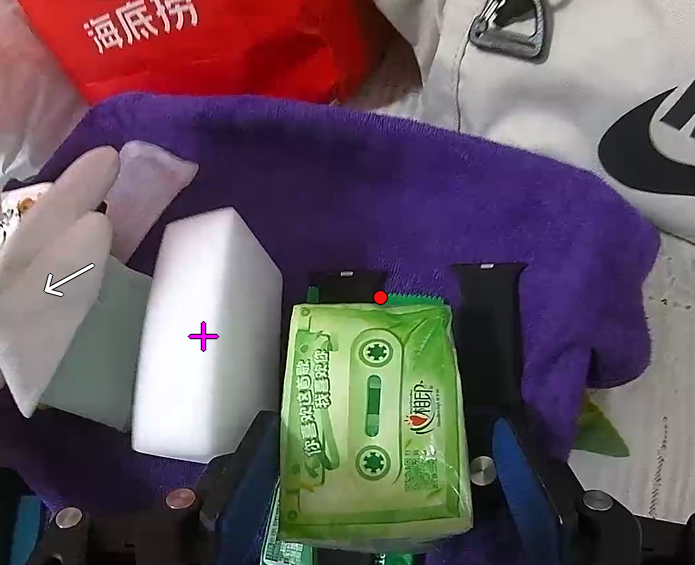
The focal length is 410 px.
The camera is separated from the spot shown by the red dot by 162 millimeters.
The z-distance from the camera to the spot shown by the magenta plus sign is 110 millimeters.
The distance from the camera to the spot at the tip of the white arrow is 104 millimeters.
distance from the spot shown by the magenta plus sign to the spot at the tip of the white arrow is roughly 59 millimeters
